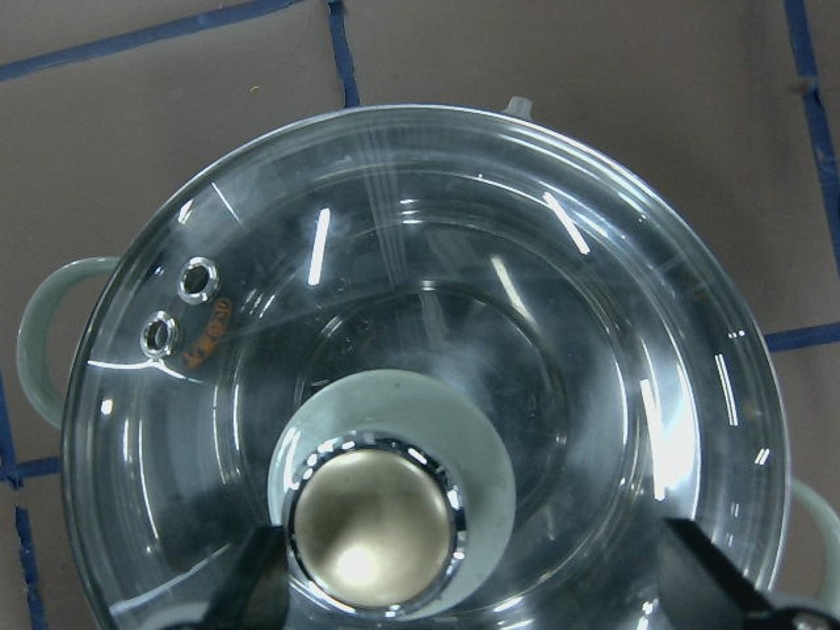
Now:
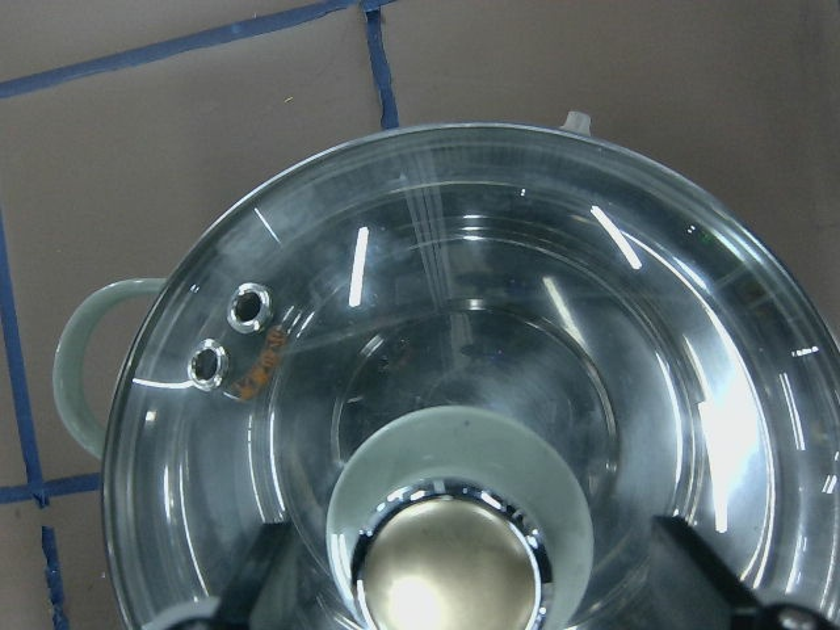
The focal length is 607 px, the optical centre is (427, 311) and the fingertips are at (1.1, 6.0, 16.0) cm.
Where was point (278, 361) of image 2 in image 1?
[240, 339]
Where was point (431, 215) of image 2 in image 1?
[387, 197]
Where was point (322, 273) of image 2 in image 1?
[280, 252]
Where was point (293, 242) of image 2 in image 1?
[244, 220]
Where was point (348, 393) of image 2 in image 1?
[309, 372]
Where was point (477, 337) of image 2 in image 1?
[432, 317]
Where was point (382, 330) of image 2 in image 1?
[342, 310]
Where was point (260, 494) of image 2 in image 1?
[225, 470]
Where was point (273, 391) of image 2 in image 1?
[235, 371]
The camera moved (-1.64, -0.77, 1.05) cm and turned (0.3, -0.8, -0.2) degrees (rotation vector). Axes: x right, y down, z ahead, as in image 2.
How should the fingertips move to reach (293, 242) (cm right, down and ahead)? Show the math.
In image 1: (244, 220)
Lens distortion: small
Corrected for the turn = (244, 220) rotated by (-0.3, 0.8, 0.2) degrees = (254, 223)
Parallax in x = 254 − 293 = -39 px
Pixels from centre = 254 − 427 = -173 px
Depth = (focal length × move right − pixels from centre × move ahead) ÷ parallax = (607 × (-1.64) − (-173) × 1.05) ÷ (-39) = (-995.48 − (-181.65)) ÷ (-39) = -813.83 ÷ (-39) = 20.9 cm
Right of the camera = (x − centre x) × depth ÷ focal length = (293 − 427) × 20.9 ÷ 607 = -4.6 cm
Down from the camera = (y − centre y) × depth ÷ focal length = (242 − 311) × 20.9 ÷ 607 = -2.4 cm
Offset = (right, down, depth) − fingertips = (-4.6, -2.4, 20.9) − (1.1, 6.0, 16.0) = (-5.7, -8.4, 4.9) cm
Between the fingers? no
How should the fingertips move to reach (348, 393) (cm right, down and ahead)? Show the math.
In image 1: (309, 372)
Lens distortion: small
Corrected for the turn = (309, 372) rotated by (-0.3, 0.8, 0.2) degrees = (317, 375)
Parallax in x = 317 − 348 = -31 px
Pixels from centre = 317 − 427 = -110 px
Depth = (focal length × move right − pixels from centre × move ahead) ÷ parallax = (607 × (-1.64) − (-110) × 1.05) ÷ (-31) = (-995.48 − (-115.5)) ÷ (-31) = -879.98 ÷ (-31) = 28.4 cm
Right of the camera = (x − centre x) × depth ÷ focal length = (348 − 427) × 28.4 ÷ 607 = -3.7 cm
Down from the camera = (y − centre y) × depth ÷ focal length = (393 − 311) × 28.4 ÷ 607 = 3.8 cm
Offset = (right, down, depth) − fingertips = (-3.7, 3.8, 28.4) − (1.1, 6.0, 16.0) = (-4.8, -2.2, 12.4) cm
Between the fingers? no
